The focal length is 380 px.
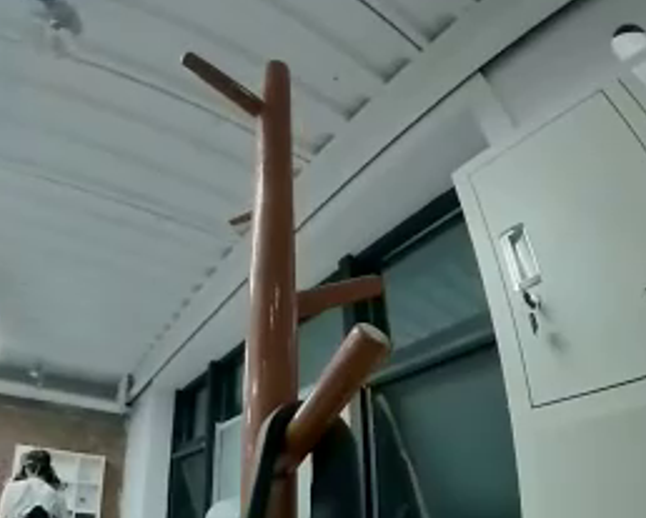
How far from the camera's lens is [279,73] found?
1.389 ft

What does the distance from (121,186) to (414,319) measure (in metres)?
1.67

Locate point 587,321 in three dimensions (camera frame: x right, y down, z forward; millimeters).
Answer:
(335, 57, 443)

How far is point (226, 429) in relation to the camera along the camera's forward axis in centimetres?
261.7

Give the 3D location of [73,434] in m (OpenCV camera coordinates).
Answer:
(-2.867, 1.837, 3.415)

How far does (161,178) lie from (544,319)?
1937 millimetres

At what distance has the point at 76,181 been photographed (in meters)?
1.87

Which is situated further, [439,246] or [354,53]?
[439,246]

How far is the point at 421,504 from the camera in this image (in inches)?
53.21

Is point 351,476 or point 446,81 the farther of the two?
point 446,81

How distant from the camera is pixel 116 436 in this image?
368.7 cm

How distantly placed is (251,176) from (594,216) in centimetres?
175.9

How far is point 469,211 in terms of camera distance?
0.67 meters

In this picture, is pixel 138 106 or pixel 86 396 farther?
pixel 86 396

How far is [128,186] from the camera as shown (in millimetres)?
1970

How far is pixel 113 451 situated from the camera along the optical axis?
3570 mm

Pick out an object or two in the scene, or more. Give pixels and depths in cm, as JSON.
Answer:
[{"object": "coat stand", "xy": [276, 261], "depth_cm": 26.3}]

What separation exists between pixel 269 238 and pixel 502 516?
4.595 ft
